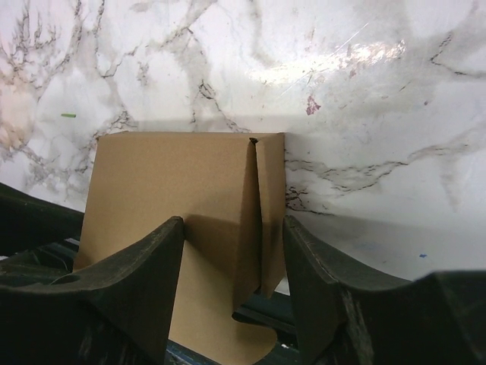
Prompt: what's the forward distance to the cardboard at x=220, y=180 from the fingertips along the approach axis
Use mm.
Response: 11 mm.

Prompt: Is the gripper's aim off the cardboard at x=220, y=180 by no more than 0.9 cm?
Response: No.

